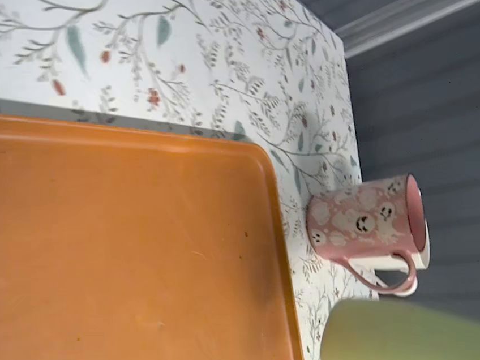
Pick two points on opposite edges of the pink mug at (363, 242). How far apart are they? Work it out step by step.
True size ~ 13.0 cm
Opposite edges: (316, 252), (426, 231)
Apparent size = sqrt((426 - 316)**2 + (252 - 231)**2) = 112 px
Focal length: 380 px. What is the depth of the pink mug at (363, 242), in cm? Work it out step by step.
Distance from the camera = focal length * true size / apparent size = 380 * 13.0 / 112 = 44.1 cm
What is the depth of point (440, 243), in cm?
64.1
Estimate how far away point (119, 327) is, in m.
0.247
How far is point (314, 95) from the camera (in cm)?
55.3
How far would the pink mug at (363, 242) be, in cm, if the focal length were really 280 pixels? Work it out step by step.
Distance from the camera = focal length * true size / apparent size = 280 * 13.0 / 112 = 32.5 cm
